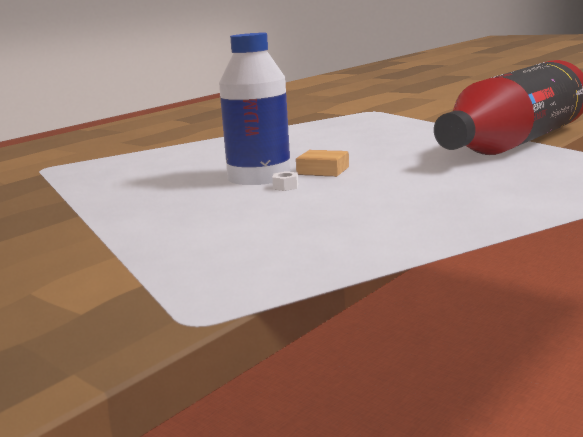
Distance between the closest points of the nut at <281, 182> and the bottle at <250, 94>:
0.8 cm
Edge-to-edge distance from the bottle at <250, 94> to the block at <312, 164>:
0.5 cm
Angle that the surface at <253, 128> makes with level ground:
90 degrees
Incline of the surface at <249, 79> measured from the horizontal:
60 degrees
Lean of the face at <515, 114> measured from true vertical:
12 degrees
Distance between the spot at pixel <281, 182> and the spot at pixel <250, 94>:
7.4 cm
